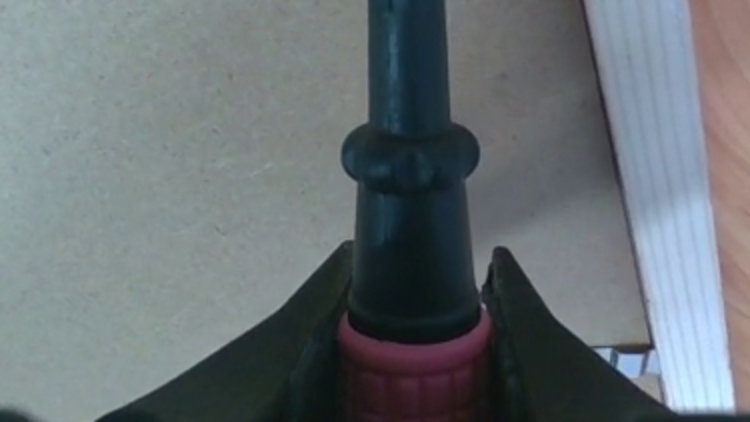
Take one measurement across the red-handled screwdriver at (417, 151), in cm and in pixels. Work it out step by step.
Physical size ≈ 1.6 cm
Edge pixels: (343, 152), (477, 151)
Size in pixels = √((477 − 343)² + (152 − 151)²) = 134 px
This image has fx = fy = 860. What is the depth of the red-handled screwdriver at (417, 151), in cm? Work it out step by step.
Depth = focal length × physical size / size in pixels = 860 × 1.6 / 134 = 10.3 cm
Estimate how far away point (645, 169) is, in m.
0.160
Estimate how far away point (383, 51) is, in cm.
9.5
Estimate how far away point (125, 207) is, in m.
0.154
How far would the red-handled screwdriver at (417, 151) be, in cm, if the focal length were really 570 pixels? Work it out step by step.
Depth = focal length × physical size / size in pixels = 570 × 1.6 / 134 = 6.8 cm
